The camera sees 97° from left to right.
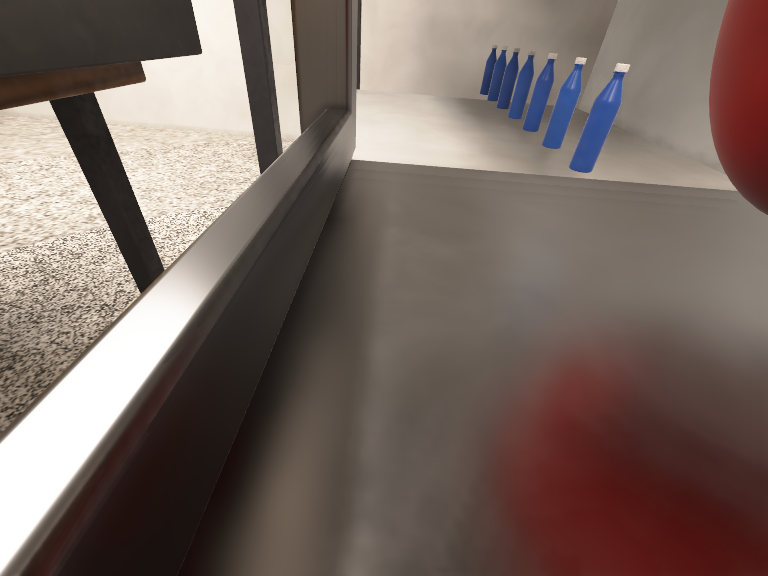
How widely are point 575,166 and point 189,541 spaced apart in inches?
45.17

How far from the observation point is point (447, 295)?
145 mm

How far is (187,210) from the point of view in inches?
75.73

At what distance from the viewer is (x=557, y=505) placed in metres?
0.08

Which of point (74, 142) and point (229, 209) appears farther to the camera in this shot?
point (74, 142)

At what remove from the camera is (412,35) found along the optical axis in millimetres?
2715

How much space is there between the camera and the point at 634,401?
0.11 meters

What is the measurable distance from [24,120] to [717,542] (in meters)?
4.88

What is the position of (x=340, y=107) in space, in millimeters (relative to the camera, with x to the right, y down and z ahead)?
(-32, -133, 249)

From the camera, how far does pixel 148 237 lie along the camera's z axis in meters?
1.05

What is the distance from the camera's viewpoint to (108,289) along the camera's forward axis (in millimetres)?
1341

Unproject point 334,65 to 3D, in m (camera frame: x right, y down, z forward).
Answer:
(-0.034, -0.154, 0.233)

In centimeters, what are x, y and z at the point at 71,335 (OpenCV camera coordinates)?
(-105.7, 16.1, 114.3)

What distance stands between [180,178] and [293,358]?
2.67 m

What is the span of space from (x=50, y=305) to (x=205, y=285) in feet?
5.49

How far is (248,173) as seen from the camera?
244.5 cm

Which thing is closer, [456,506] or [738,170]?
[456,506]

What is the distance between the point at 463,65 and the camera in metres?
2.82

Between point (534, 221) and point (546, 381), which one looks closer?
point (546, 381)

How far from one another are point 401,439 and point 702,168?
1.76m

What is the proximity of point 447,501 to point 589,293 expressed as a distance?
0.12m

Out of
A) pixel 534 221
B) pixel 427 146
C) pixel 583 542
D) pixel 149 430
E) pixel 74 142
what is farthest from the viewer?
pixel 427 146

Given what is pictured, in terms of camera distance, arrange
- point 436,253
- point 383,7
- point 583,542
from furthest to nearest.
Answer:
point 383,7 → point 436,253 → point 583,542
